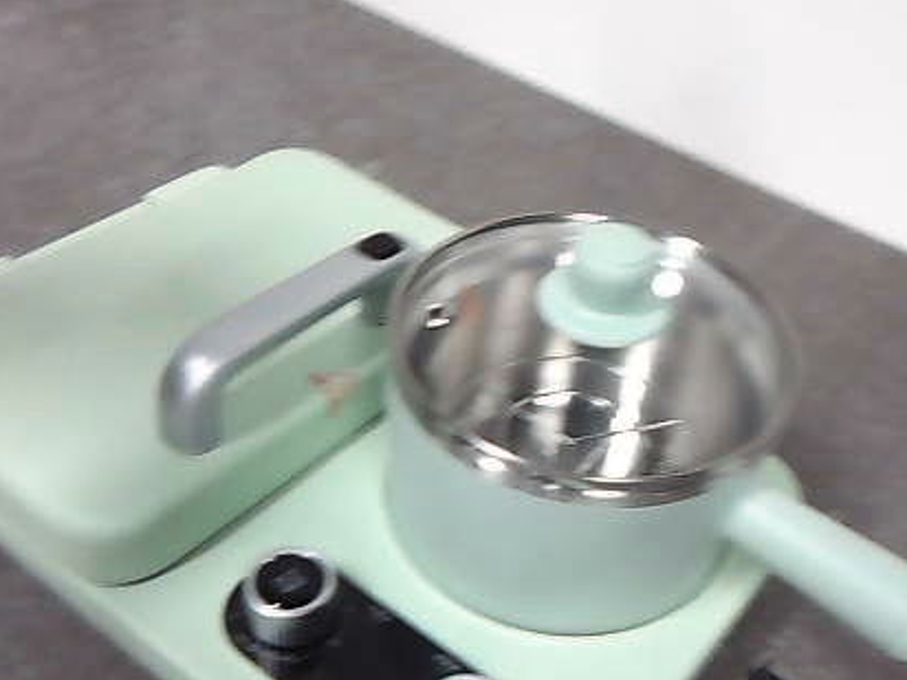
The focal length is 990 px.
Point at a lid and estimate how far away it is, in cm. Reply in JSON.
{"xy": [591, 392], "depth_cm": 43.7}
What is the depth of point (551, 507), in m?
0.34
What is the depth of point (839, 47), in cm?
68.5
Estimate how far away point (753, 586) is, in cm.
42.5
